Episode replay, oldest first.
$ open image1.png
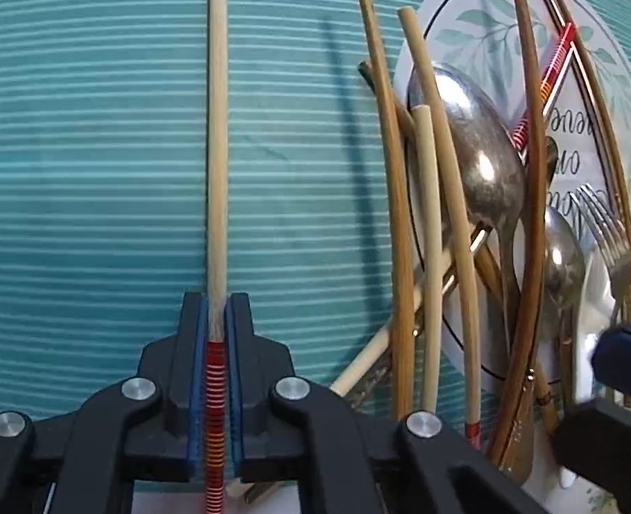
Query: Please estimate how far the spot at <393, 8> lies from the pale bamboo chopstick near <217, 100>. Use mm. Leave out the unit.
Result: 78
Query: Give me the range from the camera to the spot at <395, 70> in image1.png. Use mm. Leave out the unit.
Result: 142
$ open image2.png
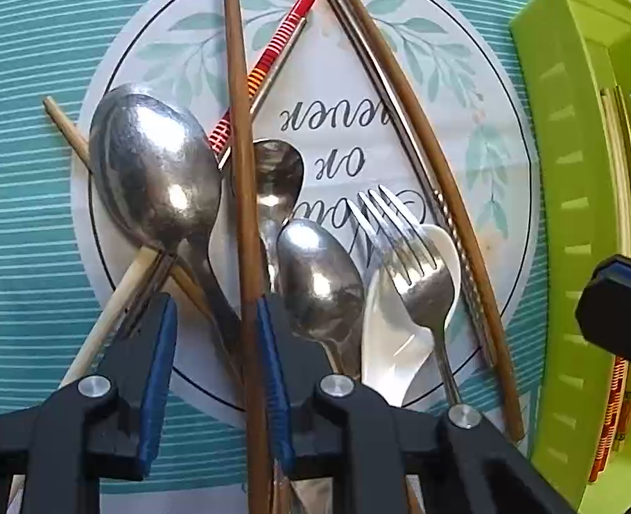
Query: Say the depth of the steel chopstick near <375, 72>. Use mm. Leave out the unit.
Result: 160
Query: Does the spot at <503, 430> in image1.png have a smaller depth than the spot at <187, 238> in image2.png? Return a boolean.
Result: False
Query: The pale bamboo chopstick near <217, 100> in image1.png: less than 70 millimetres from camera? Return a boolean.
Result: False
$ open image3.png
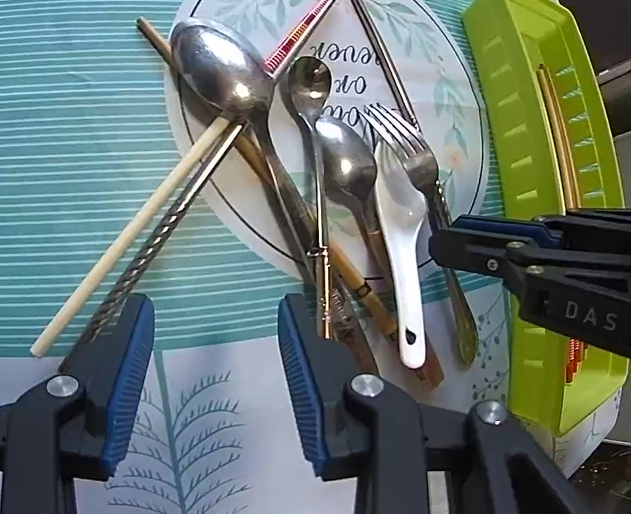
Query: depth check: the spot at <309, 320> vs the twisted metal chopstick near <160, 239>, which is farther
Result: twisted metal chopstick near <160, 239>
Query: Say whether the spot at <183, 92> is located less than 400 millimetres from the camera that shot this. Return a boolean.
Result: True
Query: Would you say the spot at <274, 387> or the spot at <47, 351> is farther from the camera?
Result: spot at <274, 387>
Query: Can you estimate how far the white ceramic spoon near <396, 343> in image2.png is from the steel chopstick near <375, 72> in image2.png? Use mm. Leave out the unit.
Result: 105
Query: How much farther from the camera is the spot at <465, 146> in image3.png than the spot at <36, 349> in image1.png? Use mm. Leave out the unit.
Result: 136
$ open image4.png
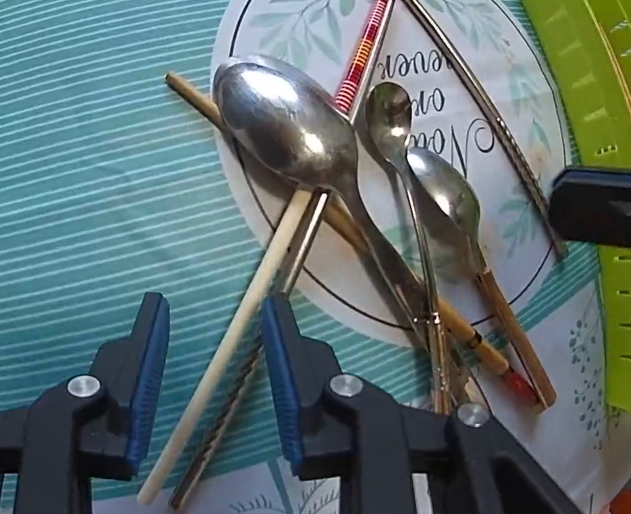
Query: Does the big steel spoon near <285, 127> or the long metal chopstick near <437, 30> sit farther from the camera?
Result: long metal chopstick
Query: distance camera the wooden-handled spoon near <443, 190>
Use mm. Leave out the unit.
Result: 173
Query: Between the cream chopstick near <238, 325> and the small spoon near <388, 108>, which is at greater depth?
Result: small spoon
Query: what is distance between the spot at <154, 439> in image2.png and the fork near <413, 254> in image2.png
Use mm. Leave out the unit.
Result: 109
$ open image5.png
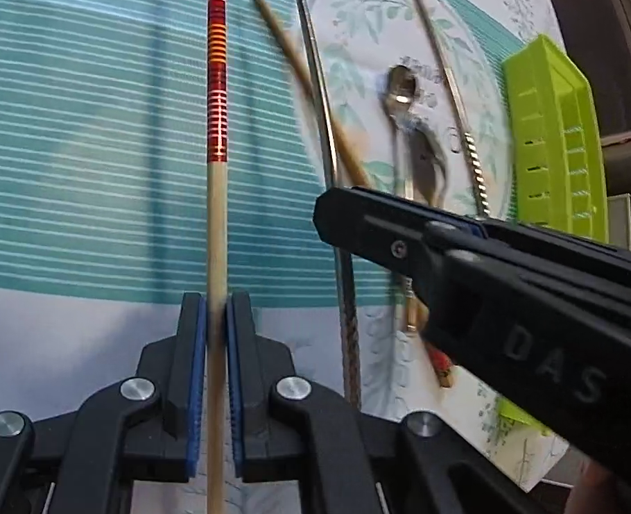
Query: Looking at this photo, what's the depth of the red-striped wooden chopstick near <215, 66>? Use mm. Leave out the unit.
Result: 121
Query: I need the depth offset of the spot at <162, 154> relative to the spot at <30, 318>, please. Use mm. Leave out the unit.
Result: 28
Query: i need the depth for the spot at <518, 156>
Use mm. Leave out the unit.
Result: 303
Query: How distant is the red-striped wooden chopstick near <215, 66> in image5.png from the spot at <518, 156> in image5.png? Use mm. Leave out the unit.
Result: 264
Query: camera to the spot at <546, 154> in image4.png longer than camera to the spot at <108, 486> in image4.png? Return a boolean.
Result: True
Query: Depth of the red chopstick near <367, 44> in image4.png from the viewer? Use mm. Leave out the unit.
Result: 163
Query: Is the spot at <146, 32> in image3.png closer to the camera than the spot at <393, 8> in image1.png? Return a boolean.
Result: False
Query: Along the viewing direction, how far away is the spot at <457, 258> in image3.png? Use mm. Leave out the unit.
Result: 197
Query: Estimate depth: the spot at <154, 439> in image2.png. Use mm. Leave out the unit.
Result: 76
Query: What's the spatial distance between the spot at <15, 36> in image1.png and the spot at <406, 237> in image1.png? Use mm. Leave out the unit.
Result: 146
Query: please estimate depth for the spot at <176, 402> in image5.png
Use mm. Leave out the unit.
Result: 77
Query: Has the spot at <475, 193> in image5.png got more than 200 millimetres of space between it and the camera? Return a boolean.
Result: True
